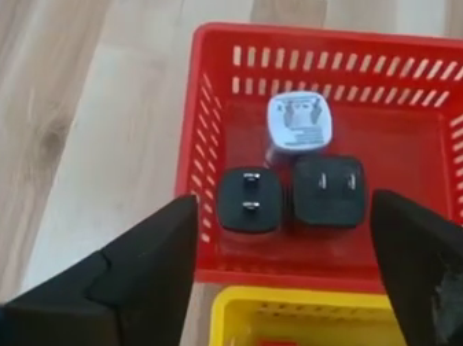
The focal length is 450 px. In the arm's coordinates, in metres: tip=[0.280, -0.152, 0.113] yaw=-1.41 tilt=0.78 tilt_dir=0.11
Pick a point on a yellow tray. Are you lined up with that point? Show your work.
Yellow tray: at (271, 319)
Going straight down, the gripper lands at: (259, 269)
Offset right in the image ≈ 0.004 m
Offset up in the image ≈ -0.023 m
Image right, in the arm's axes = (cos(yaw), sin(yaw)) = (cos(-1.41), sin(-1.41)) = (0.160, -0.987)
Image up, in the arm's axes = (-sin(yaw), cos(yaw)) = (0.987, 0.160)
Move = offset right × image right + offset up × image up = 0.004 × (0.160, -0.987) + (-0.023) × (0.987, 0.160) = (-0.022, -0.008) m
New position = tip + move = (0.280, -0.152) + (-0.022, -0.008) = (0.258, -0.160) m
Length of the move = √((-0.022)² + (-0.008)²) = 0.023 m
Lined up (within 0.02 m)? 0.023 ≥ 0.02, so no
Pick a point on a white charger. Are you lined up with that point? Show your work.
White charger: at (298, 113)
Going straight down, the gripper lands at: (259, 269)
Offset right in the image ≈ 0.017 m
Offset up in the image ≈ 0.068 m
Image right, in the arm's axes = (cos(yaw), sin(yaw)) = (cos(-1.41), sin(-1.41)) = (0.160, -0.987)
Image up, in the arm's axes = (-sin(yaw), cos(yaw)) = (0.987, 0.160)
Move = offset right × image right + offset up × image up = 0.017 × (0.160, -0.987) + 0.068 × (0.987, 0.160) = (0.070, -0.006) m
New position = tip + move = (0.280, -0.152) + (0.070, -0.006) = (0.350, -0.158) m
Length of the move = √(0.070² + (-0.006)²) = 0.070 m
Lined up (within 0.02 m)? 0.070 ≥ 0.02, so no
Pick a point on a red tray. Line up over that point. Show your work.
Red tray: at (427, 96)
Going straight down, the gripper lands at: (259, 269)
Offset right in the image ≈ 0.091 m
Offset up in the image ≈ 0.089 m
Image right, in the arm's axes = (cos(yaw), sin(yaw)) = (cos(-1.41), sin(-1.41)) = (0.160, -0.987)
Image up, in the arm's axes = (-sin(yaw), cos(yaw)) = (0.987, 0.160)
Move = offset right × image right + offset up × image up = 0.091 × (0.160, -0.987) + 0.089 × (0.987, 0.160) = (0.102, -0.076) m
New position = tip + move = (0.280, -0.152) + (0.102, -0.076) = (0.382, -0.228) m
Length of the move = √(0.102² + (-0.076)²) = 0.127 m
Already lined up (within 0.02 m)? 0.127 ≥ 0.02, so no
